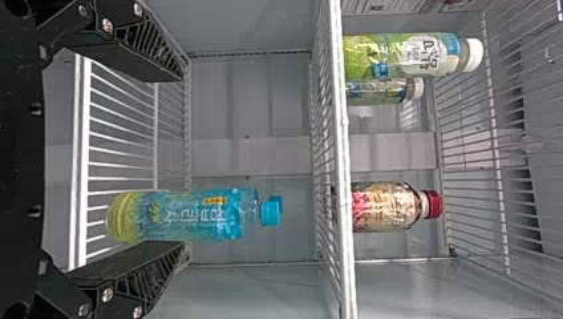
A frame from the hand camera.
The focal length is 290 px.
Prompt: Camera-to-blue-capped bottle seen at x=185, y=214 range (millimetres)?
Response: It's 342 mm away.

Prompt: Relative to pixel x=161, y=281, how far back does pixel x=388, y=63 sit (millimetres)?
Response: I'd say 185 mm.

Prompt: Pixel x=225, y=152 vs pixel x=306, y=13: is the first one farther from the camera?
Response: yes

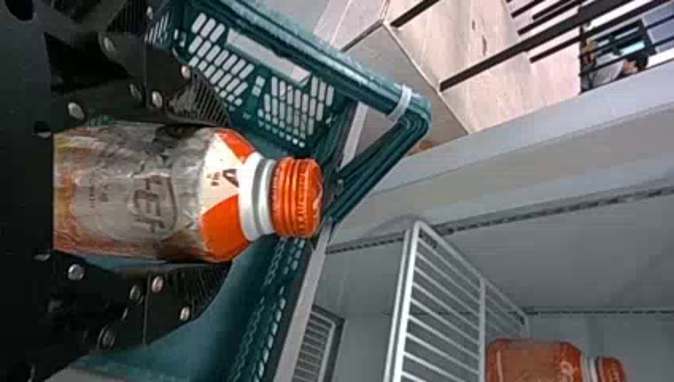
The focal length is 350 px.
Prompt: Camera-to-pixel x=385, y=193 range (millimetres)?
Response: It's 376 mm away.

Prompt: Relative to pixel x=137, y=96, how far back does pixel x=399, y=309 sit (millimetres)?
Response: I'd say 211 mm.

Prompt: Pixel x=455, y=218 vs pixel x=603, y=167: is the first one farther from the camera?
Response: yes

